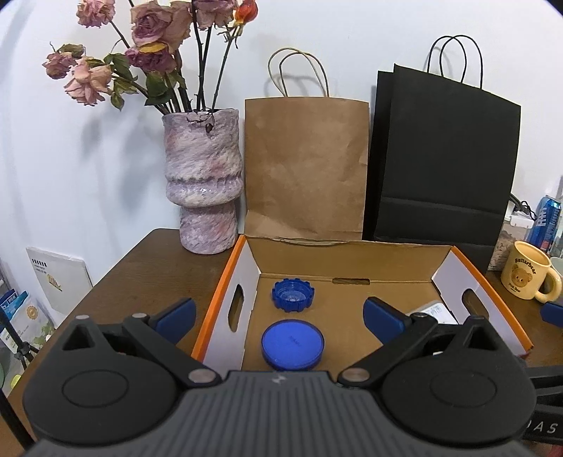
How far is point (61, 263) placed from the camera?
68.0 centimetres

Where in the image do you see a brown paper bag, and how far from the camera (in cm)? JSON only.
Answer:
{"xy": [306, 168], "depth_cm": 41.0}

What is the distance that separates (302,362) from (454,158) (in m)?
0.357

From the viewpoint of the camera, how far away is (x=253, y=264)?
0.370 metres

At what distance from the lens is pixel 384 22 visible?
1.080ft

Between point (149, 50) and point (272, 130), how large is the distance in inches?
9.33

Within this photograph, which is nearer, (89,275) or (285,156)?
(285,156)

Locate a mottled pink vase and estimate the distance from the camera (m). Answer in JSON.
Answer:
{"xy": [204, 183], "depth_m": 0.382}

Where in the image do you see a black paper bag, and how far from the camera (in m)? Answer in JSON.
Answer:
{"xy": [447, 158], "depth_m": 0.329}

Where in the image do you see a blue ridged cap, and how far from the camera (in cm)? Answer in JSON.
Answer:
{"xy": [292, 294], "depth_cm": 33.0}

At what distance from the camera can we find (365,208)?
462 millimetres

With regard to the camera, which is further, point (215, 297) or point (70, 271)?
point (70, 271)

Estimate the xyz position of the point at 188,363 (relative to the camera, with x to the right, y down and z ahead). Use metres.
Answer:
(-0.026, 0.036, 0.065)

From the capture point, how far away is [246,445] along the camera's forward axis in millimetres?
37

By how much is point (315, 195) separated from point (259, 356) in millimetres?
263

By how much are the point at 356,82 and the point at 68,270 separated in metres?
0.997

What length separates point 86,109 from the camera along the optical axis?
0.455m

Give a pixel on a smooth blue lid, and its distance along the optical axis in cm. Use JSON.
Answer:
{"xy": [292, 345], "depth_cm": 25.9}

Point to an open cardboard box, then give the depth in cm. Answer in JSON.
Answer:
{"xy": [355, 254], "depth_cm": 37.1}

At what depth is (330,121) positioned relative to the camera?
1.243 ft

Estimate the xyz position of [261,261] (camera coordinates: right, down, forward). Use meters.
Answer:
(-0.027, 0.039, 0.384)

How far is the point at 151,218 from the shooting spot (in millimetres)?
563

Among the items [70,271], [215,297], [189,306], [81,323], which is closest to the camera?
[81,323]
